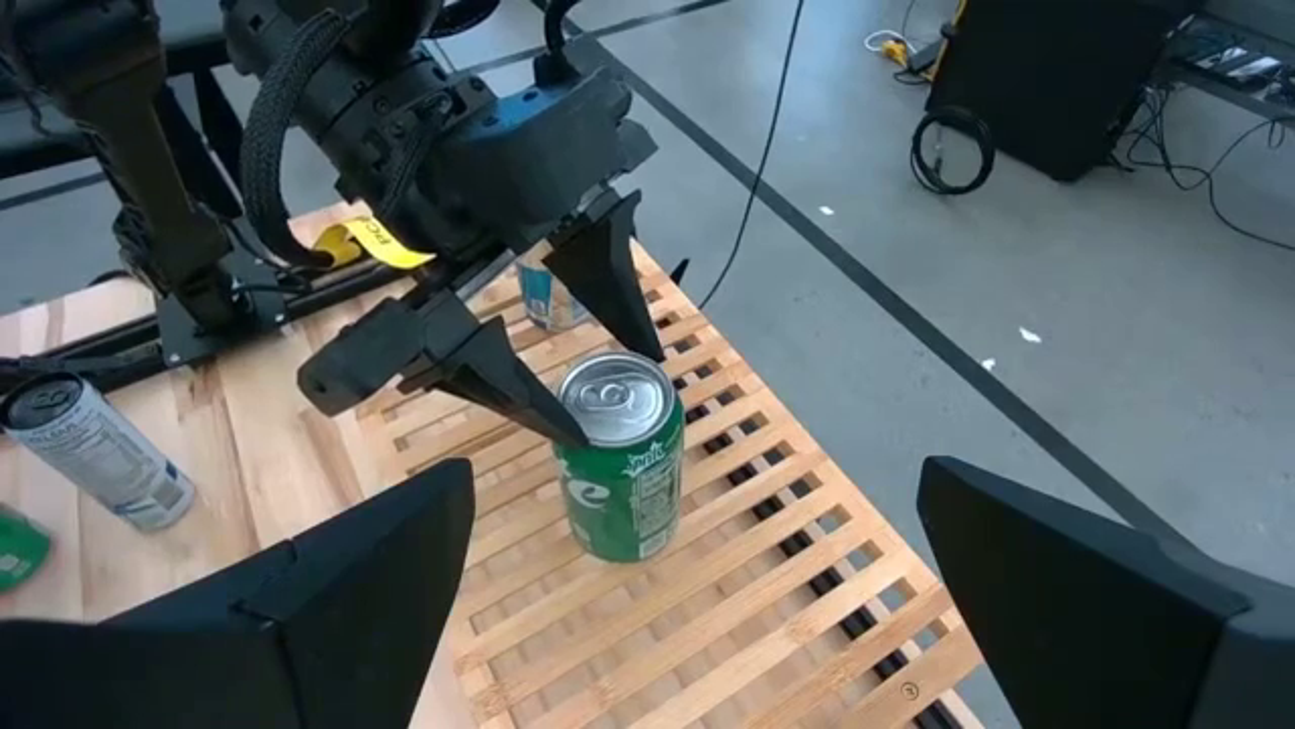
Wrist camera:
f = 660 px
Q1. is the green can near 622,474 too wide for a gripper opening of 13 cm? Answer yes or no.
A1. no

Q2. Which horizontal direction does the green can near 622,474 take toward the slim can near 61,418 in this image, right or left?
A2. left

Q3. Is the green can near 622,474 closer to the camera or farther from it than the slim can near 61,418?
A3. closer

